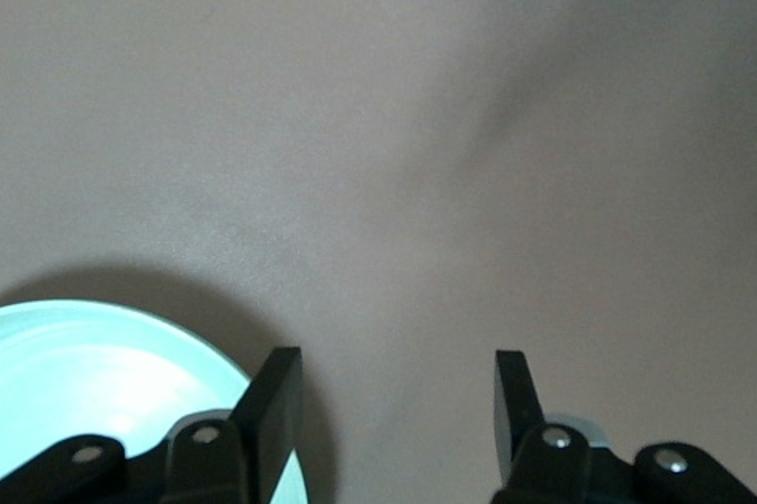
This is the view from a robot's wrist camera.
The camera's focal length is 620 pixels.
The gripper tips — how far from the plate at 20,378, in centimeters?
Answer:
It's 21.4cm.
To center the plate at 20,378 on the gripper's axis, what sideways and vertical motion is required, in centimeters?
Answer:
It's 17.8cm left and 4.4cm down.
